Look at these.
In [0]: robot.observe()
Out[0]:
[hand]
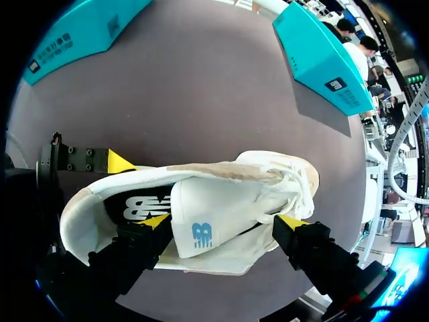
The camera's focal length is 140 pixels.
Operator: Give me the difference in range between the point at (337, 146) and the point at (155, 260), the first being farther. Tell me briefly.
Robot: About 9.6 inches.
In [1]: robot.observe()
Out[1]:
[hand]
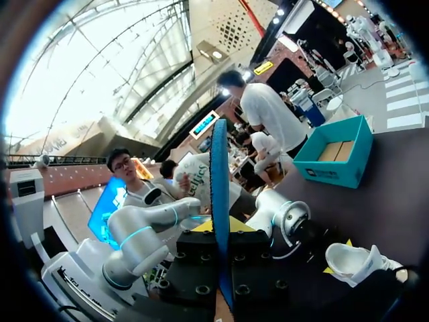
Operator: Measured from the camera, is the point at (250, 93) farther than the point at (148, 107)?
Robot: No.
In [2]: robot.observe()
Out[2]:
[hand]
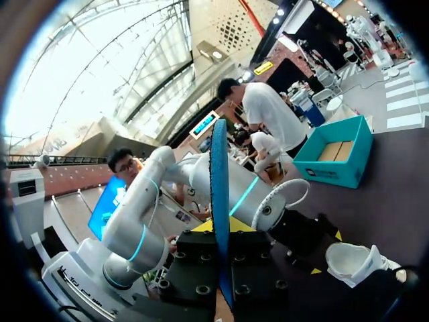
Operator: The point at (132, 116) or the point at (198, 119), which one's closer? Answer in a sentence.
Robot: That's the point at (132, 116).
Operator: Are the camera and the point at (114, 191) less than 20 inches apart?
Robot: No.
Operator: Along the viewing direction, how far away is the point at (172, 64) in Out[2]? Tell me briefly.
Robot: Approximately 182.7 inches.
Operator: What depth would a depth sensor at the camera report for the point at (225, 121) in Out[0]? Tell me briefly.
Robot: Close to 7.7 inches.
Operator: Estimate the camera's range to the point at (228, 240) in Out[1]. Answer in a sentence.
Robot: It's about 3.2 inches away.
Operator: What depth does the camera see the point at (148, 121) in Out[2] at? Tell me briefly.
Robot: Estimated at 234.2 inches.
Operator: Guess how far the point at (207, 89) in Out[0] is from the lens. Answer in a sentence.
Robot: It's 7.4 inches away.
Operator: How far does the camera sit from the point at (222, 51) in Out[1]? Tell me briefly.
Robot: Around 197.4 inches.
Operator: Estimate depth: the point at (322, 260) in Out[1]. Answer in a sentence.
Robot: The camera is 11.1 inches from the point at (322, 260) in Out[1].
